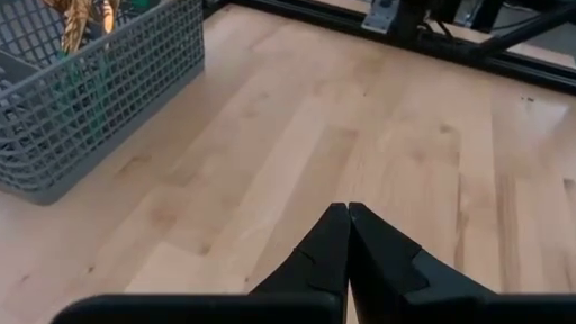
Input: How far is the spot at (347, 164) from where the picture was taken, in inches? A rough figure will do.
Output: Somewhere near 18 inches.
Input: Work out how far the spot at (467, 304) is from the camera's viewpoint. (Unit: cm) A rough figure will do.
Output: That's 4 centimeters.
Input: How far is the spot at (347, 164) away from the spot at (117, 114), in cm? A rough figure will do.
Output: I get 27 centimeters.
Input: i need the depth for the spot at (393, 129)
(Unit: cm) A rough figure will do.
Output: Somewhere near 51 centimeters.
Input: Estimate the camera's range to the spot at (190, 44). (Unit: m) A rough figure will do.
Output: Roughly 0.52 meters from the viewpoint.
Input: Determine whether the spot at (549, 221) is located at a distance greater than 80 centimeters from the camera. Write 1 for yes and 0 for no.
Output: 0
